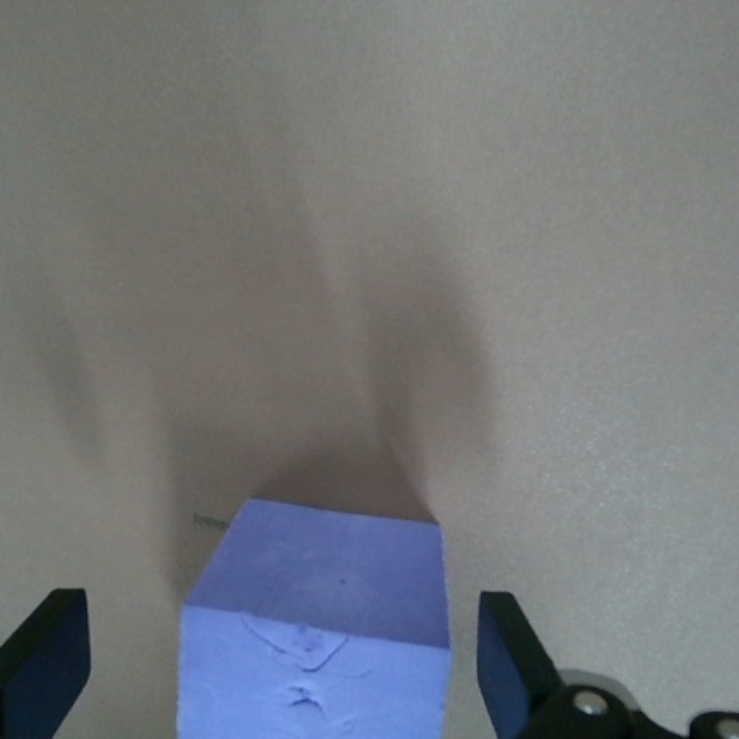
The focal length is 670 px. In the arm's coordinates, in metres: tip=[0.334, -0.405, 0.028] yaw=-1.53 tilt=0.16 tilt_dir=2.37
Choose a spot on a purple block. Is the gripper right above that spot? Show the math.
Purple block: at (313, 637)
Going straight down, the gripper lands at: (283, 629)
Error right in the image ~ 0.009 m
Error up in the image ~ 0.010 m
Image right, in the arm's axes = (cos(yaw), sin(yaw)) = (cos(-1.53), sin(-1.53)) = (0.041, -0.999)
Image up, in the arm's axes = (-sin(yaw), cos(yaw)) = (0.999, 0.041)
Move = error right * image right + error up * image up = 0.009 * (0.041, -0.999) + 0.010 * (0.999, 0.041) = (0.010, -0.009) m
New position = tip + move = (0.334, -0.405) + (0.010, -0.009) = (0.344, -0.414) m
Distance to move = sqrt(0.010**2 + (-0.009)**2) = 0.013 m
Lined up (within 0.02 m)? 0.013 < 0.02, so yes
